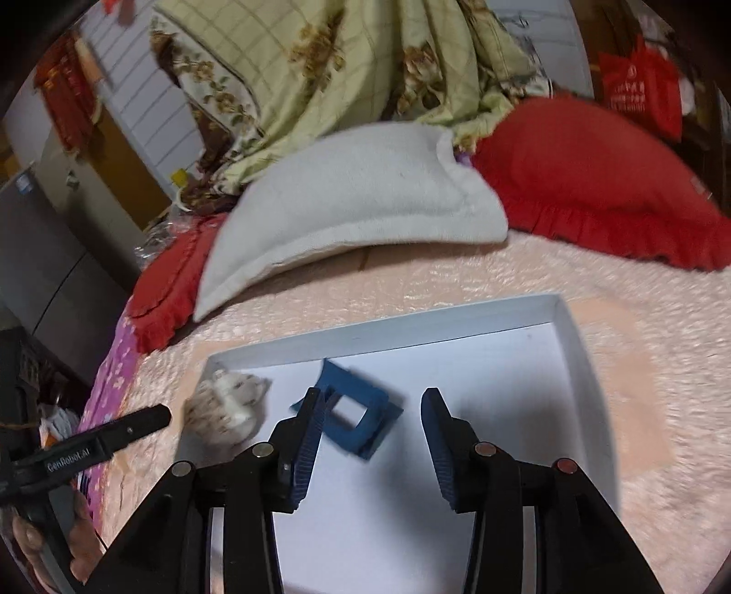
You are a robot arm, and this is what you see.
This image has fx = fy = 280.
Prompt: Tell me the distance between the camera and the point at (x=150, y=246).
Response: 699mm

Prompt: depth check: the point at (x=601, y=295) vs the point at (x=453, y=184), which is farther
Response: The point at (x=453, y=184)

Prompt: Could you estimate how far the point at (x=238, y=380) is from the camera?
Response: 227mm

